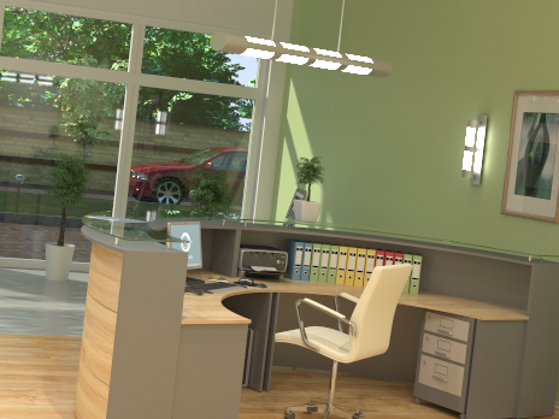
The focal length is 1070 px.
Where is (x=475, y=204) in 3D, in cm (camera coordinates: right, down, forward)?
(163, -5, 919)

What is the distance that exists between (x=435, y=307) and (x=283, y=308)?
130 cm

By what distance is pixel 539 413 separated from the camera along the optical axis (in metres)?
7.74

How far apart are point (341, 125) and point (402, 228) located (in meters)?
1.71

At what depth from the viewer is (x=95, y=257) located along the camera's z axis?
5987 millimetres

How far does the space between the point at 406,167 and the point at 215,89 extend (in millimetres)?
3233

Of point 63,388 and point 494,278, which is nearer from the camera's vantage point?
point 63,388

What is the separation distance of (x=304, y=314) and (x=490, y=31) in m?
2.92

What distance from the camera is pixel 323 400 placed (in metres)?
7.41

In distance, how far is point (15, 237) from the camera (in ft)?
38.7

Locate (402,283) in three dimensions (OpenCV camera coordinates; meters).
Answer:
(0.75, 0.45, 6.75)

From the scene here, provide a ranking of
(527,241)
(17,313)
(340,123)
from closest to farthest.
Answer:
(527,241) < (17,313) < (340,123)

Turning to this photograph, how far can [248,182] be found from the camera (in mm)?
12881

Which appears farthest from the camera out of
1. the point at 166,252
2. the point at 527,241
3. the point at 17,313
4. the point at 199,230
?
the point at 17,313

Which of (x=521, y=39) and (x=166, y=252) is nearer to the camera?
(x=166, y=252)

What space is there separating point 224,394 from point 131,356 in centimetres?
69

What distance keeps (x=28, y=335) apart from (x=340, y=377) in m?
2.43

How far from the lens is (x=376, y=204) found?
10661 mm

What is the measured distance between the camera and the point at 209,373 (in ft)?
19.3

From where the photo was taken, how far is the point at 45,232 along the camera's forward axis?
11926 millimetres

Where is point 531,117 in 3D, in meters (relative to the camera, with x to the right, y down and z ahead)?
(1.96, -0.73, 8.59)

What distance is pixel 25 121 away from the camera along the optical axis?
11708 millimetres
